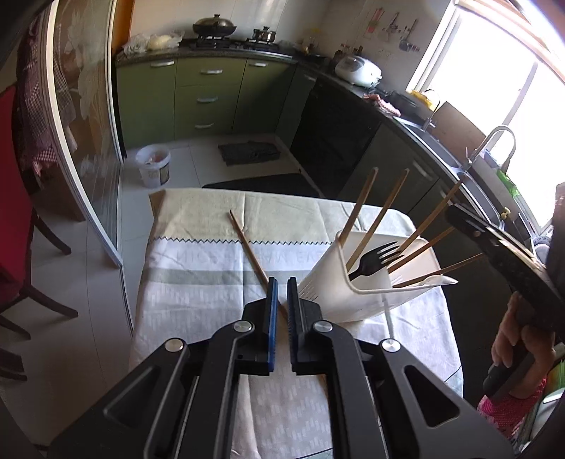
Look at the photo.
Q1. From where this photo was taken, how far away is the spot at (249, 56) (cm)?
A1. approx. 109 cm

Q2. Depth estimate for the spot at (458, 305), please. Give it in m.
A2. approx. 0.72 m

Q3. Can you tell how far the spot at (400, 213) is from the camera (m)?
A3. approx. 0.52 m

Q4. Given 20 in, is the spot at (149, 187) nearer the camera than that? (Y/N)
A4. N

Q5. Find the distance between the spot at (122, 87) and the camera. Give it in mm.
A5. approx. 835 mm

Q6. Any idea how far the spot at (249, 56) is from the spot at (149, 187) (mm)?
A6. approx. 1099 mm

